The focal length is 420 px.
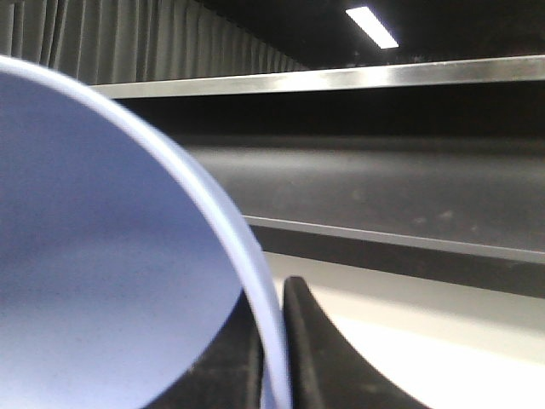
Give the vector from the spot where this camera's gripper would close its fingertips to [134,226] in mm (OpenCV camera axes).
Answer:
(-50, -21, 28)

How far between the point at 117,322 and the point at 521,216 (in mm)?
240

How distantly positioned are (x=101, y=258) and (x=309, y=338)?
9.8 cm

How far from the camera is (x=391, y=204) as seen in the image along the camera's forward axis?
12.04 inches

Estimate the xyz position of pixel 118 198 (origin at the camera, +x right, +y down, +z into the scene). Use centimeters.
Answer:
(-5.3, 0.1, 14.2)

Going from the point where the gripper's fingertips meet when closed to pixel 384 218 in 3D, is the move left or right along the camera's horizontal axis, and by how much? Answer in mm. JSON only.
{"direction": "right", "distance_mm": 79}

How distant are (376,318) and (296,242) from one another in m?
0.10

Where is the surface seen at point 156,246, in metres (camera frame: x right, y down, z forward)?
(-0.042, 0.018, 0.146)

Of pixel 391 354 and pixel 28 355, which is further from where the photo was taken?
pixel 391 354

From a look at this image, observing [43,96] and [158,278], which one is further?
[158,278]

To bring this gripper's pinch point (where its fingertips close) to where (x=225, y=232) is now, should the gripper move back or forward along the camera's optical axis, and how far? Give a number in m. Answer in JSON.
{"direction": "back", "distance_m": 0.030}

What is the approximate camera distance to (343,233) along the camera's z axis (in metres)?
0.30

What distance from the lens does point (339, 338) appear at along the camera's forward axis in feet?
0.27

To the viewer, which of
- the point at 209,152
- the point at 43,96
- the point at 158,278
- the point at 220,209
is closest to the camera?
the point at 220,209

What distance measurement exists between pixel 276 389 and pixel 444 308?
0.28 m

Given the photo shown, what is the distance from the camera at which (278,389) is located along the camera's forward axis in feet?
0.26

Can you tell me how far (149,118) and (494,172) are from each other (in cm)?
30.0

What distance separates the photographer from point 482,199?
27.8cm

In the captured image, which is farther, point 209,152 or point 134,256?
point 209,152

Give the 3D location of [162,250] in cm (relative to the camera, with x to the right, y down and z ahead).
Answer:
(-3.9, 1.9, 14.5)

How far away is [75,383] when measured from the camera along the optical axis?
0.498ft

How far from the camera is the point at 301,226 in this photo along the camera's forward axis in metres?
0.32

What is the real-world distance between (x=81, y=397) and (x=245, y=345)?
0.10 m

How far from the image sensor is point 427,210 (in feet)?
0.96

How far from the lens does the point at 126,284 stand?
0.15 m

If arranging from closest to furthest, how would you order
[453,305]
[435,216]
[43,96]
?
[43,96] → [435,216] → [453,305]

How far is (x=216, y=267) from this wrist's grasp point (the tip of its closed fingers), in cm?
3.1
